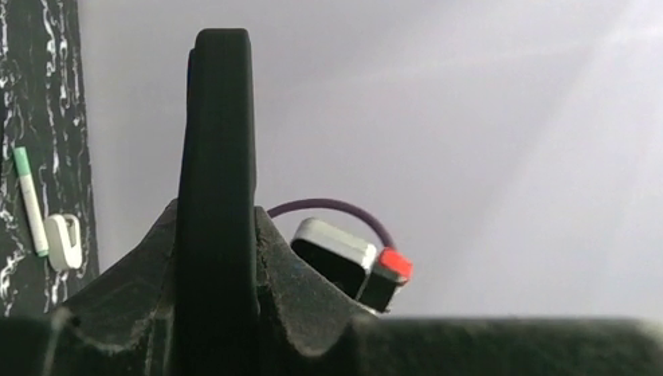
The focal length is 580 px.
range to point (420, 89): 33 inches
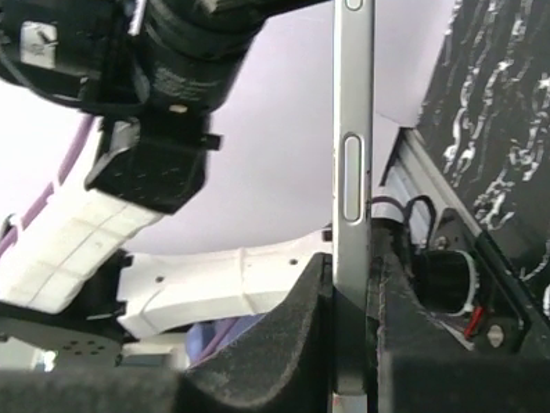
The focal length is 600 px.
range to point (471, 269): 22 inches
